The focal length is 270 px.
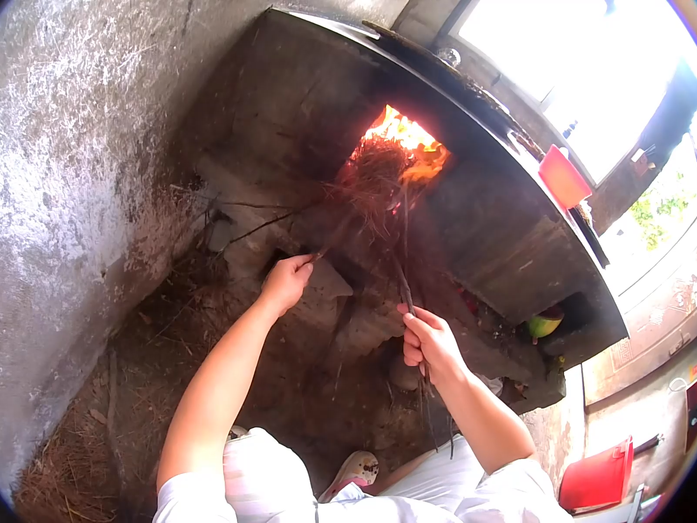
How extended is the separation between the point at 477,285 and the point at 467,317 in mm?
106

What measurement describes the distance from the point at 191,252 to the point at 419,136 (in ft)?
2.644

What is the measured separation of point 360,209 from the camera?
532 mm

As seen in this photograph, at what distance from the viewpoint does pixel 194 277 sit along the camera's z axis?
0.730 m

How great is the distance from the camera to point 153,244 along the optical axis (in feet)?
1.792

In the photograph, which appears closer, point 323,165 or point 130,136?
point 130,136

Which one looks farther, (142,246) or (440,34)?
(440,34)

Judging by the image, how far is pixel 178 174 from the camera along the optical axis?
48.8 cm

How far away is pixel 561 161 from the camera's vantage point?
50.6 cm

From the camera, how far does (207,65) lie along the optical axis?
0.338 m

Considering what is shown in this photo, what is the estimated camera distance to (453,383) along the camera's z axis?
0.299m

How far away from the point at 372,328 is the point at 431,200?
370mm

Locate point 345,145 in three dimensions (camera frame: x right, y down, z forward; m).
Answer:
(-0.004, -0.241, 0.522)

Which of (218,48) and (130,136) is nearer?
(130,136)

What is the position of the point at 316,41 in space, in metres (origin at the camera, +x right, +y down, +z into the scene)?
(-0.052, -0.409, 0.371)

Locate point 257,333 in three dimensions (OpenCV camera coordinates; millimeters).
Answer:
(-116, 93, 322)

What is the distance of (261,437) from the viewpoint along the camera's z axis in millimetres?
277

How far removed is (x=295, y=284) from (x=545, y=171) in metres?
0.720

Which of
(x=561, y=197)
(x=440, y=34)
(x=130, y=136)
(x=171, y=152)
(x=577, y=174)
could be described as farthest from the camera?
(x=440, y=34)

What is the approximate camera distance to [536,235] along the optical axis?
48.7 centimetres

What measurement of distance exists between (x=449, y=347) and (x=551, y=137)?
1791mm

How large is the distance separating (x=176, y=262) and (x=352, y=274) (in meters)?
0.548

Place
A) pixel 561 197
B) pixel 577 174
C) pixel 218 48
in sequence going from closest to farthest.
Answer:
pixel 218 48 < pixel 577 174 < pixel 561 197
